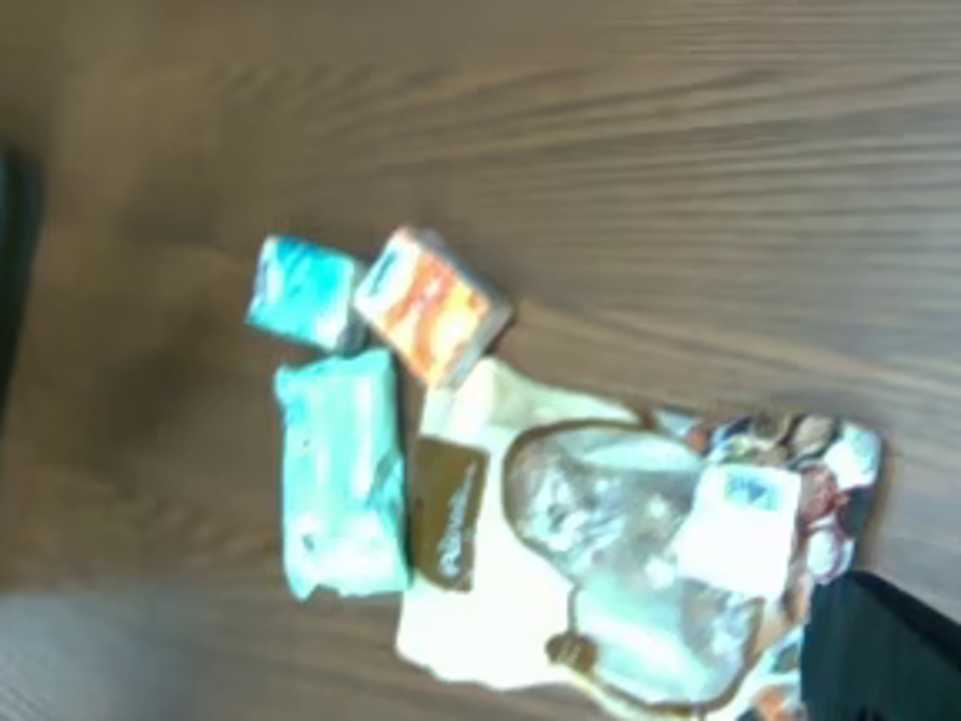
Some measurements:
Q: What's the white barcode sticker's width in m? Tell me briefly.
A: Something like 0.041 meters.
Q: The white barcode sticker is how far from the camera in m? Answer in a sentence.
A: Its depth is about 0.438 meters.
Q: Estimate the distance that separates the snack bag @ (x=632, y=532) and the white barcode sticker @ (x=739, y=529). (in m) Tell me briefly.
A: Roughly 0.049 meters in a straight line.
